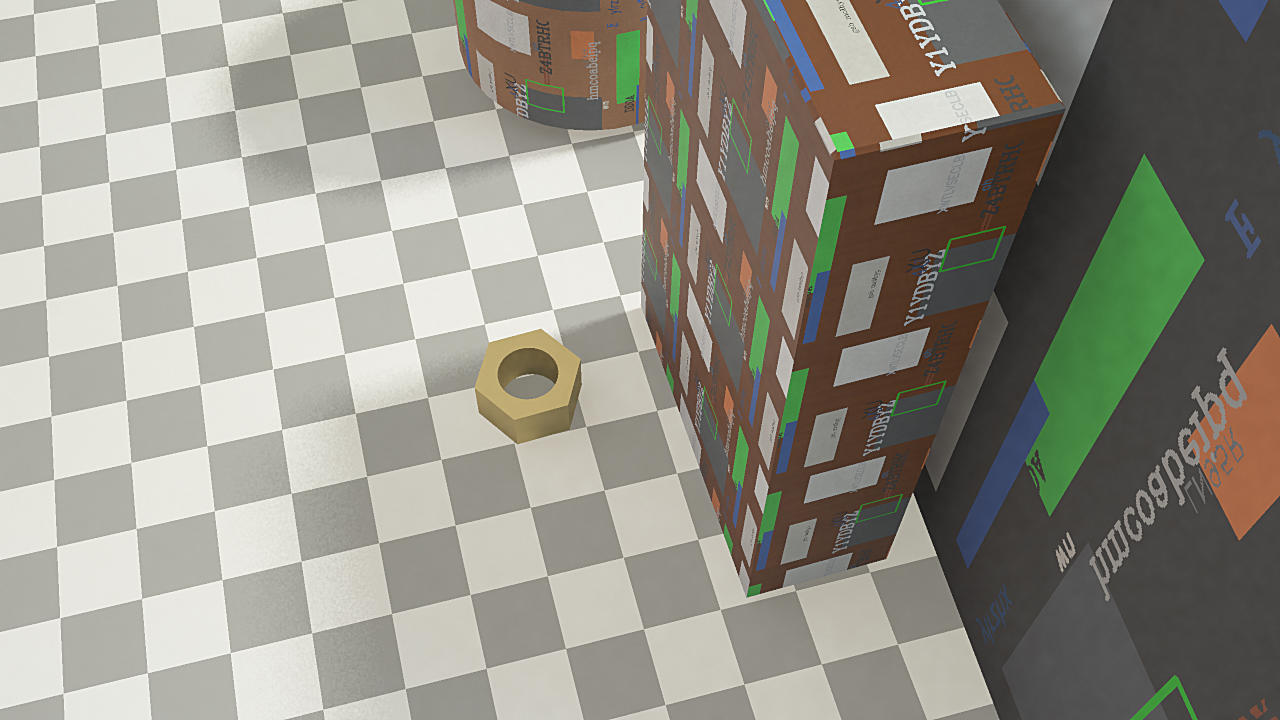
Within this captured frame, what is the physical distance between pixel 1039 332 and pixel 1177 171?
0.064m

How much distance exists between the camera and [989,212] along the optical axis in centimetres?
22.8

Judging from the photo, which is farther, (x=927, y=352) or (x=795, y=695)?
(x=795, y=695)

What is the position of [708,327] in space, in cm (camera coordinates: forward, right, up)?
(31.4, 1.6, 0.7)

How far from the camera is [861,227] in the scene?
8.69 inches

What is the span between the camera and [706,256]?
299 millimetres

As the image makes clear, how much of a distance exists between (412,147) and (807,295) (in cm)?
22.4

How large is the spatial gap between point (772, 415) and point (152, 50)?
0.278 m

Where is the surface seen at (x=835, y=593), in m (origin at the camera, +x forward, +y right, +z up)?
(0.347, 0.050, -0.060)

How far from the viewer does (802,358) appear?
251mm

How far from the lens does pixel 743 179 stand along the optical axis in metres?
0.255

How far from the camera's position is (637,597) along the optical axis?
13.61 inches

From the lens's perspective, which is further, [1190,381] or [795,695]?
[795,695]

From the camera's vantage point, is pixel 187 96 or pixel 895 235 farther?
pixel 187 96

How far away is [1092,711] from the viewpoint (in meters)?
0.275

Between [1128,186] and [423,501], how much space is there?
205 millimetres

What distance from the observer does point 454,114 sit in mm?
433

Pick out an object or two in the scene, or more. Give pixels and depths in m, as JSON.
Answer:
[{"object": "box", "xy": [827, 249], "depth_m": 0.223}]
